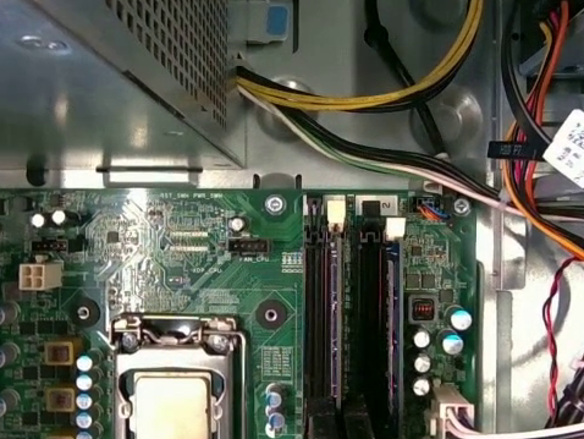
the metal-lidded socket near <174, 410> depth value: 7 inches.
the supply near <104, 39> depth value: 3 inches.
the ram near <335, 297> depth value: 7 inches.
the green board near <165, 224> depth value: 8 inches.
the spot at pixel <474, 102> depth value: 8 inches.
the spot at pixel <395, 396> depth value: 7 inches.
